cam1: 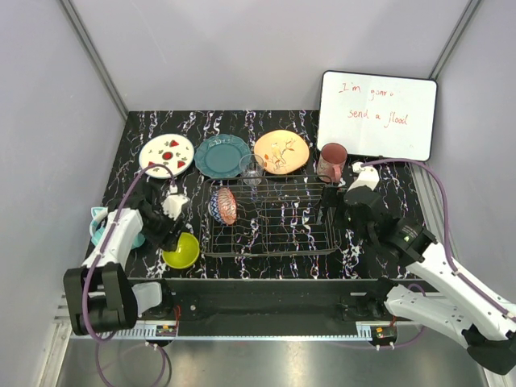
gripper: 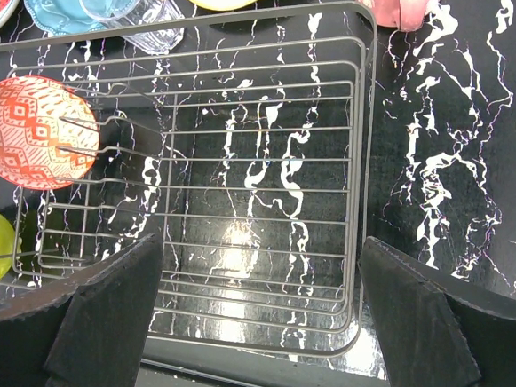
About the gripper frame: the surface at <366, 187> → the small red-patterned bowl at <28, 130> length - 34.5 centimeters
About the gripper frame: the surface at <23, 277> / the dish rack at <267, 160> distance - 36.3 centimeters
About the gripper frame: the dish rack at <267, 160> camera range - 37.2 centimeters
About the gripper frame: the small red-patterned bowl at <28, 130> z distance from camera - 35.2 centimeters
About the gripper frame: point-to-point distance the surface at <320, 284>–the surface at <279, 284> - 4.2 centimeters
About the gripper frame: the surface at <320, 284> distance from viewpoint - 34.5 centimeters
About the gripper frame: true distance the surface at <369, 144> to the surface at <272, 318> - 20.2 centimeters
